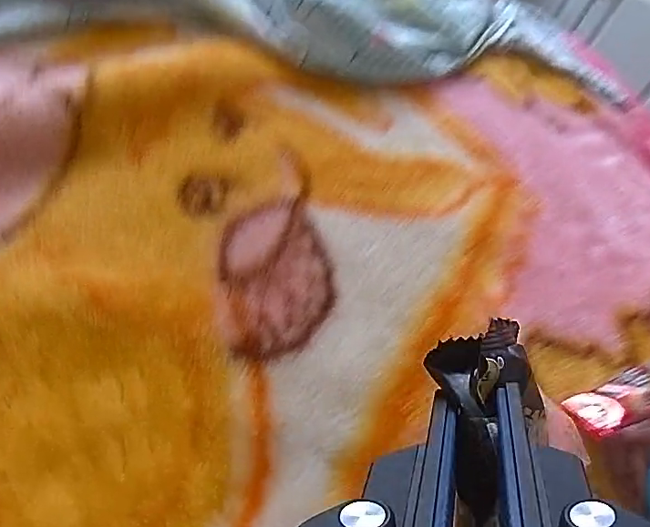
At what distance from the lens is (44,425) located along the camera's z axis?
0.157 m

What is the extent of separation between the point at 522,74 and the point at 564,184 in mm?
157

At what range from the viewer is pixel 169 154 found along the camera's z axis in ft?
0.818

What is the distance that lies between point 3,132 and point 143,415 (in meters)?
0.142

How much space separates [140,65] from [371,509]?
25.5 cm

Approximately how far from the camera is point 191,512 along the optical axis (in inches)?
6.07

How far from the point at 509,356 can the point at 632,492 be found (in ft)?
0.463

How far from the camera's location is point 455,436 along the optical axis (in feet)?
0.339

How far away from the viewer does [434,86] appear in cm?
37.4

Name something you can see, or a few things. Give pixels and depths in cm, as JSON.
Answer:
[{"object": "pink plush blanket", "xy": [489, 208], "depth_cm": 29.7}]

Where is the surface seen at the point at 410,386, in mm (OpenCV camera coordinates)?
(31, 46, 206)

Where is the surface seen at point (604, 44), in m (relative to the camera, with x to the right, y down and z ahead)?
(0.618, -0.520, 1.107)

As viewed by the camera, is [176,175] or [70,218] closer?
[70,218]

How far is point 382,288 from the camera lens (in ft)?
0.773

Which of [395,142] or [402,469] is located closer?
[402,469]

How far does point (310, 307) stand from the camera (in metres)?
0.218

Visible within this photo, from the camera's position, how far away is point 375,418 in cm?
19.4

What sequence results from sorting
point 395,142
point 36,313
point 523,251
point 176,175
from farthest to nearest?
point 395,142, point 523,251, point 176,175, point 36,313
